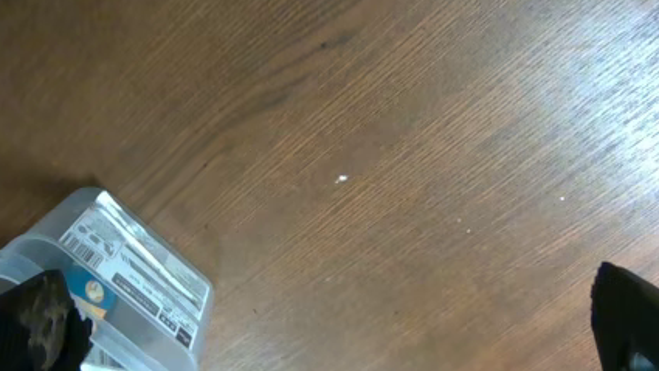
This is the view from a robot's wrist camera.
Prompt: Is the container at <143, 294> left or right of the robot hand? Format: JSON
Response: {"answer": "left"}

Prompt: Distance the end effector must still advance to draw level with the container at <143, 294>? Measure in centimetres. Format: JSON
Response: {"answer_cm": 13.2}

